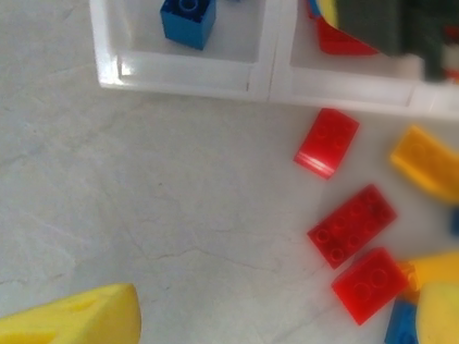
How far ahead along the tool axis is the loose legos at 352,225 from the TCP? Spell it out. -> seven inches
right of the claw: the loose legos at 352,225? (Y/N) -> Y
